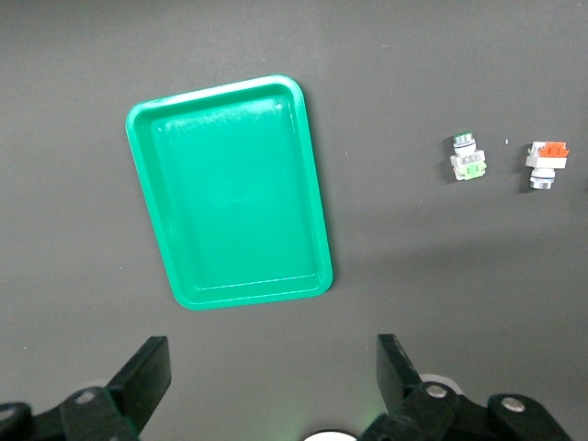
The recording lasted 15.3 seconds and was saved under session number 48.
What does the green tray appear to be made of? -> Shiny moulded plastic
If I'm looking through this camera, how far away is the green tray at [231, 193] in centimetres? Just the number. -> 55.5
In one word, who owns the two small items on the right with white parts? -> Unknown
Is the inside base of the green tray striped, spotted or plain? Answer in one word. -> Plain
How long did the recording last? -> The recording lasted 15.3 seconds.
